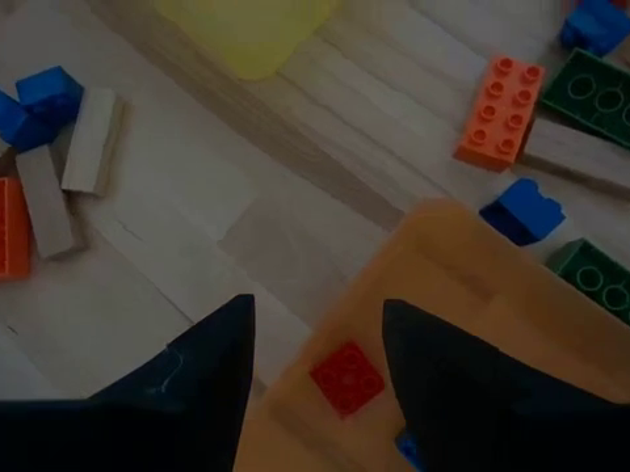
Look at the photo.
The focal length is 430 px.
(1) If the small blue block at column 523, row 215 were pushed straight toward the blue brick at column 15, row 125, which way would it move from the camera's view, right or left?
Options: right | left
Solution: left
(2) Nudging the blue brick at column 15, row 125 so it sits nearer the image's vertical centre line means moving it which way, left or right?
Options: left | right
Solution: right
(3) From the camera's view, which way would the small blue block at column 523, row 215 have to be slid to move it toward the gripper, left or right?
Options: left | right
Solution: left
